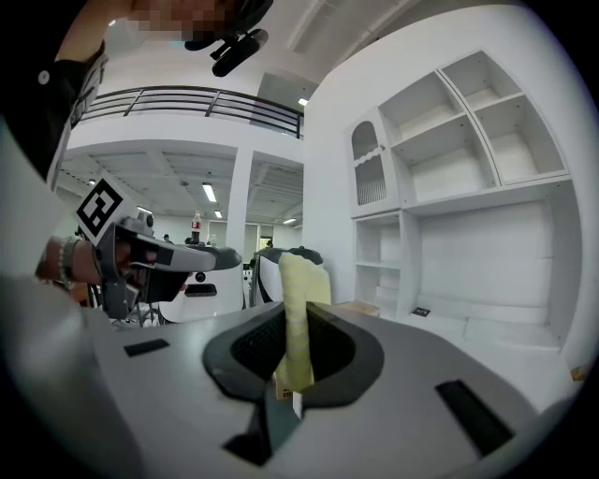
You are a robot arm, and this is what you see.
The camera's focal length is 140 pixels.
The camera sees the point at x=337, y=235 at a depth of 4 ft.
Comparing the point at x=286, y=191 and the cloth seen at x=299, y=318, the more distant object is the point at x=286, y=191.
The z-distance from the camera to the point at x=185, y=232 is 15 ft.
